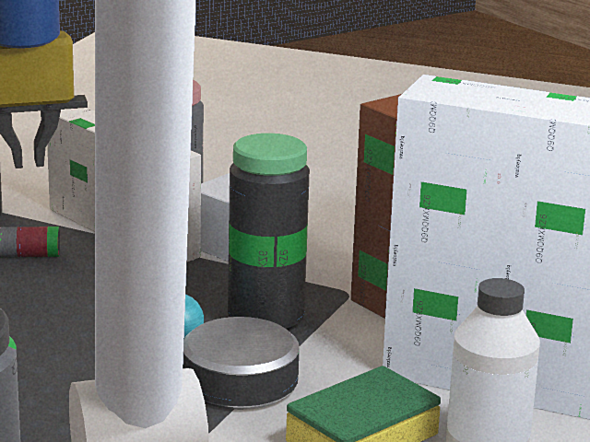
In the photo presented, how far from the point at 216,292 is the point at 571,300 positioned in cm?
32.6

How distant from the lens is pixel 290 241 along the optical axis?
115.3cm

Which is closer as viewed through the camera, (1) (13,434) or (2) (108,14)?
(2) (108,14)

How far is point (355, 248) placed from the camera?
1.223 meters

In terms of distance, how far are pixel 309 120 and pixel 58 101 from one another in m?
0.527

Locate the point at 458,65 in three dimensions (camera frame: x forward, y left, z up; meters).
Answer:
(4.805, -0.519, 0.493)

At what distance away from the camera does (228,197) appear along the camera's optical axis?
1.296 metres

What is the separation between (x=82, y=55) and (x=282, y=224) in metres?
0.779

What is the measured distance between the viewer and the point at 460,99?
1.039 meters

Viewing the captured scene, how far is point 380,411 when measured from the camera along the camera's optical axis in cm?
102.0

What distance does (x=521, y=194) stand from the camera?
103.4cm

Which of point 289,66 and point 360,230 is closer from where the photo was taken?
point 360,230

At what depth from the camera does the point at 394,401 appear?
1032 millimetres

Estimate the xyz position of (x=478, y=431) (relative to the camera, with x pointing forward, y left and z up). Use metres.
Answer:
(1.004, -0.122, -0.140)

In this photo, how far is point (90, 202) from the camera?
1.349 metres

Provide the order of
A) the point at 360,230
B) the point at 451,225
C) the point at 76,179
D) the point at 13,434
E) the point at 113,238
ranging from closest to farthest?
the point at 113,238
the point at 13,434
the point at 451,225
the point at 360,230
the point at 76,179

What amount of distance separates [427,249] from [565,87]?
2.537 feet
